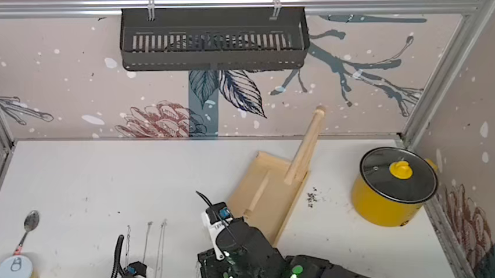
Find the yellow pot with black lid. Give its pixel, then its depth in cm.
(393, 184), 97.1 cm
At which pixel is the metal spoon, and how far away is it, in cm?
(31, 220), 104.0 cm
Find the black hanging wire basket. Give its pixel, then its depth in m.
(174, 38), 0.952 m
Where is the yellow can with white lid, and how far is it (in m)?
(15, 274), 0.907 m
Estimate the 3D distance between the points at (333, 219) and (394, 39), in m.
0.47
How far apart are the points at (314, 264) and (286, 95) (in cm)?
67.8
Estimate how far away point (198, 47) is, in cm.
107.0
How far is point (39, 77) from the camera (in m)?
1.11
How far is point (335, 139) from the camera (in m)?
1.26
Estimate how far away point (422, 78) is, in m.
1.12
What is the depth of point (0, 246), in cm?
101.8
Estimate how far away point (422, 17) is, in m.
0.99
